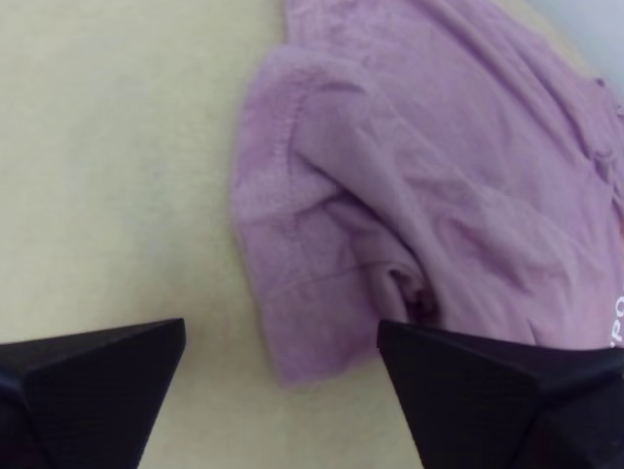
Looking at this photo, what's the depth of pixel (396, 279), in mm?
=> Looks like 133 millimeters.
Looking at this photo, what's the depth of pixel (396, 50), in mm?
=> Looks like 169 millimeters.
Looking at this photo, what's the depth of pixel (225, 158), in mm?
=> Looks like 135 millimeters.
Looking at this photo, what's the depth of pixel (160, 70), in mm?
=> Looks like 130 millimeters.
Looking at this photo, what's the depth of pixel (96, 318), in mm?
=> Looks like 112 millimeters.
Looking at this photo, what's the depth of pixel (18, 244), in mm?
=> Looks like 104 millimeters.
